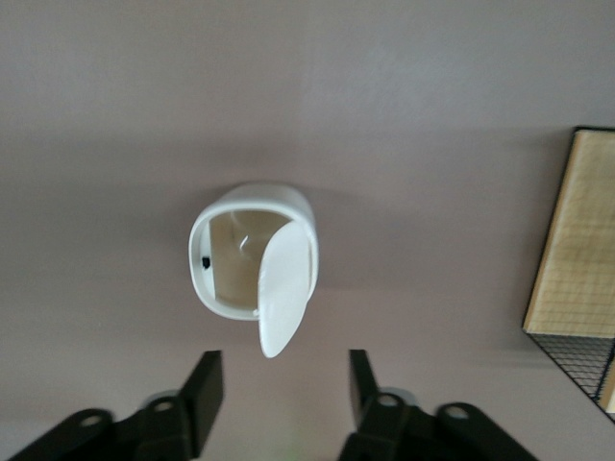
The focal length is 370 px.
Point to the trash can.
(x=253, y=253)
Tell me the distance from the camera to the spot at pixel (x=586, y=92).
45.3 centimeters.
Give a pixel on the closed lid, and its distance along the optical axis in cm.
I can't answer that: there isn't a closed lid in the photo.
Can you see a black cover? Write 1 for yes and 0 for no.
0
Tell me how far into the scene the spot at pixel (x=62, y=306) sits, measured from the camera.
54.8 centimeters.
